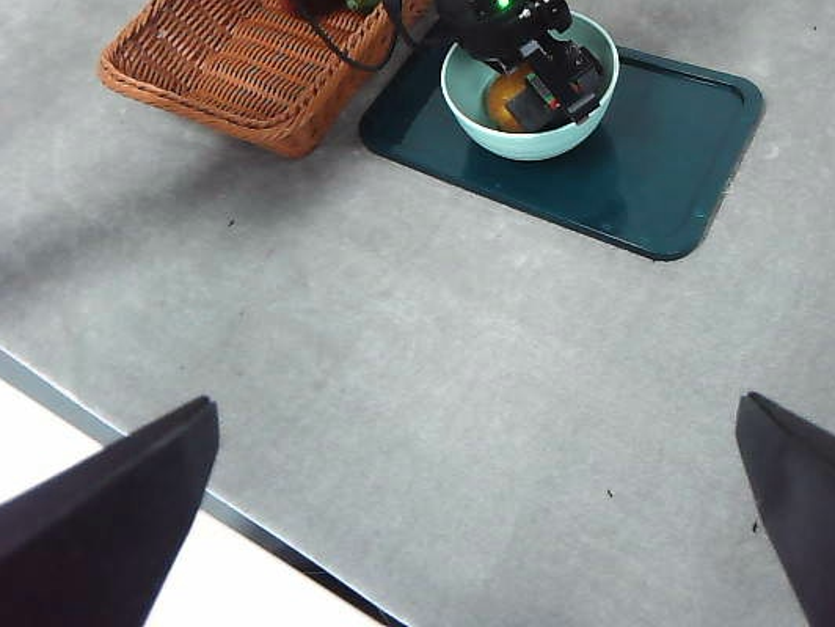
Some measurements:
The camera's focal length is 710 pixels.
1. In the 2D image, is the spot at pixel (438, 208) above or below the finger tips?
Above
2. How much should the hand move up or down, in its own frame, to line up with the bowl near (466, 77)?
Up 0.4 centimetres
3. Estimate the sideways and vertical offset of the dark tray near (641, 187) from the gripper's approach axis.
Right 11.0 centimetres and down 6.3 centimetres
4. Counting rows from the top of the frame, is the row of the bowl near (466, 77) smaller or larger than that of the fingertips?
Smaller
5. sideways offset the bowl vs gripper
Left 0.7 centimetres
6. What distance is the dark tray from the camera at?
Around 47.7 centimetres
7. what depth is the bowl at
Around 49.2 centimetres
